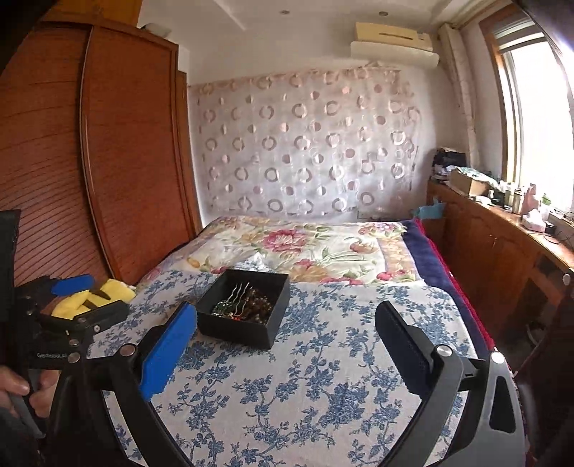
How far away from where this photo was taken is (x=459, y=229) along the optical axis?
4.369 ft

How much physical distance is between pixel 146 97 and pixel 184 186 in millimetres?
674

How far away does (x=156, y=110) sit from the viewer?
97.7cm

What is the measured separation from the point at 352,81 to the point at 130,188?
6.637 feet

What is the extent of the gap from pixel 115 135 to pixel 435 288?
52.32 inches

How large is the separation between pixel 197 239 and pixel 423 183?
2111mm

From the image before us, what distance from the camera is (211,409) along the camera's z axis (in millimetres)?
209

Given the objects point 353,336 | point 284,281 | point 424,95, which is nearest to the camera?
point 353,336

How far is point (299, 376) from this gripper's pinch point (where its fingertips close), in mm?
193

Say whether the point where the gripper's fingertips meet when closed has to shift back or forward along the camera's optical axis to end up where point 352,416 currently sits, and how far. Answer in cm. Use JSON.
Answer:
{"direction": "forward", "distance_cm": 6.3}

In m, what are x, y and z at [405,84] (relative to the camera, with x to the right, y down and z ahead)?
(1.161, -1.525, 1.503)

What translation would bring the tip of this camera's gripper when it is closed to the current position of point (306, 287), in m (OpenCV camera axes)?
(0.040, 0.054, 0.310)

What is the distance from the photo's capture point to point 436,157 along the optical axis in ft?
5.62

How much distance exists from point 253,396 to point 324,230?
1261 millimetres

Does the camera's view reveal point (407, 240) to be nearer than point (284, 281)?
No

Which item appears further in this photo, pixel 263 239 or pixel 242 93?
pixel 242 93

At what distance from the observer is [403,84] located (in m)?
1.51

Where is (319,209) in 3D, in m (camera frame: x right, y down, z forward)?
(0.345, -0.329, 2.229)

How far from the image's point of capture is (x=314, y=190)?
2.16 metres

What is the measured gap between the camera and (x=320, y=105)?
178.7cm

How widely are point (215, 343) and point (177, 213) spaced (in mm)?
1223

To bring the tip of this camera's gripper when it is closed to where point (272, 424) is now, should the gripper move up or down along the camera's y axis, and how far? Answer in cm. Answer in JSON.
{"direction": "down", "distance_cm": 17.6}

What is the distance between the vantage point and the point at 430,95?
4.850 ft

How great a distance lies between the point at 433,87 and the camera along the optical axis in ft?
4.69

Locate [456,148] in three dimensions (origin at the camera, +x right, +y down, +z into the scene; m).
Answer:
(1.736, -0.959, 1.603)

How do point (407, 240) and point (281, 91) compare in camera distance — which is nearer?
point (407, 240)

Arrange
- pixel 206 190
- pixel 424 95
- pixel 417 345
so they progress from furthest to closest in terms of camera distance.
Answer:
pixel 206 190 > pixel 424 95 > pixel 417 345
